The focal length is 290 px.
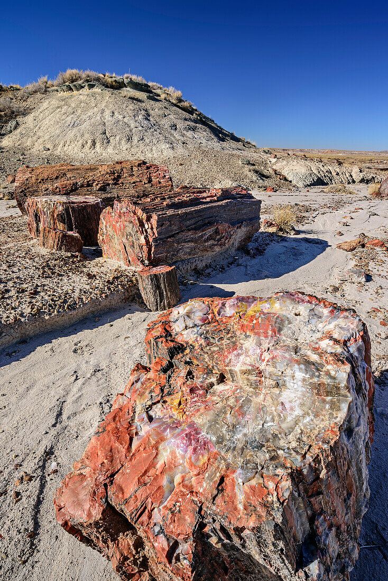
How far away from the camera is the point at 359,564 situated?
166 cm

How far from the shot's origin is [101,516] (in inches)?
55.2

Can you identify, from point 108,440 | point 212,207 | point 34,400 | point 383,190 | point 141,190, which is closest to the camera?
point 108,440

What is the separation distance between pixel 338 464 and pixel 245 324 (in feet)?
2.91

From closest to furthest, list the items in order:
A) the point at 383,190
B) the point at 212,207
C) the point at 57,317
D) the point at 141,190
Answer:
1. the point at 57,317
2. the point at 212,207
3. the point at 141,190
4. the point at 383,190

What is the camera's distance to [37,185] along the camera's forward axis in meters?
7.76

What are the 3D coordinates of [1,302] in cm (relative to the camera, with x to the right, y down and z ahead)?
(-246, 15, 373)

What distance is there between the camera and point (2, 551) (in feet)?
5.98

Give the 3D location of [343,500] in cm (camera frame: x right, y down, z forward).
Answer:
(70, 98, 135)

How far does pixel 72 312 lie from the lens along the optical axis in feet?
12.9

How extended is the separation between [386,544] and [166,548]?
1450 millimetres

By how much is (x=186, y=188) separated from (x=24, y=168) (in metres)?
5.12

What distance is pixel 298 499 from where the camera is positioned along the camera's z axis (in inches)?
45.8

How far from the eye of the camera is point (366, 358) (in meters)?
1.68

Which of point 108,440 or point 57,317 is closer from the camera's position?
point 108,440

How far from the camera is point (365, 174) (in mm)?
17281

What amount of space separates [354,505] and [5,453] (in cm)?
251

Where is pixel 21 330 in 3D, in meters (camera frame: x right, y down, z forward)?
(-2.11, 0.50, 3.58)

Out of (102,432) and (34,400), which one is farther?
(34,400)

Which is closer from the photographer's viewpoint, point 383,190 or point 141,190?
point 141,190

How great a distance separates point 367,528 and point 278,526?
1202 millimetres

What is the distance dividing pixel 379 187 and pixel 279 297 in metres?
14.4

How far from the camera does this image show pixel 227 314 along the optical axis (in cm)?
209
